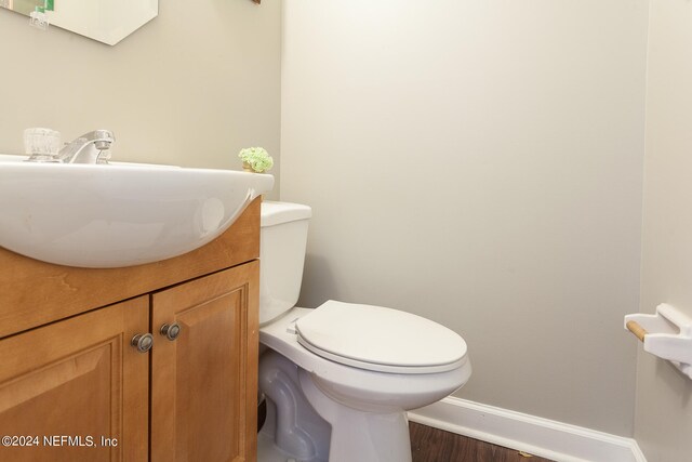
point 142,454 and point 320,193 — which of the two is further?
point 320,193

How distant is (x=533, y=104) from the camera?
3.76 ft

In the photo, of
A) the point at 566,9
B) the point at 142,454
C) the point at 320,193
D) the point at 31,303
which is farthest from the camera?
the point at 320,193

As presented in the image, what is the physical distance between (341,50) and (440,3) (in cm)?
39

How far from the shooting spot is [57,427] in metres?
0.47

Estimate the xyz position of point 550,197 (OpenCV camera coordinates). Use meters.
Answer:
(0.66, -0.11, 1.14)

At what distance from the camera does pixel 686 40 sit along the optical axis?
808 millimetres

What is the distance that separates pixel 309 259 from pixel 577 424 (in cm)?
109

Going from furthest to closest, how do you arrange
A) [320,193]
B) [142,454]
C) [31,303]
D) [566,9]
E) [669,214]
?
[320,193] → [566,9] → [669,214] → [142,454] → [31,303]

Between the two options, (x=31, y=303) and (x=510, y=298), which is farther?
(x=510, y=298)

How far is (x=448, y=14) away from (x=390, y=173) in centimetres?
58

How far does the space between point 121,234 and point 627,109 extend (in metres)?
1.32

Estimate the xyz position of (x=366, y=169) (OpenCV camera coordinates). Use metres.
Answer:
(0.08, -0.24, 1.37)

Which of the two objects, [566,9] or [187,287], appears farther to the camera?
[566,9]

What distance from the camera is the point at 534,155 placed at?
1149mm

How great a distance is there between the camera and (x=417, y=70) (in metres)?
1.28

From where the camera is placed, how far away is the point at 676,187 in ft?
2.78

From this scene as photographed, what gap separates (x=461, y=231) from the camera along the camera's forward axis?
1244 millimetres

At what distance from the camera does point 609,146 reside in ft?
3.51

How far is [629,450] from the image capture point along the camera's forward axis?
1.07 m

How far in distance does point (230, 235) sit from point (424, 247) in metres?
0.75

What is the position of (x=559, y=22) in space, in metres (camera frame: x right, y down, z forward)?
(0.67, -0.65, 1.11)

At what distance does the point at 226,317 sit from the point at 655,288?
110 cm
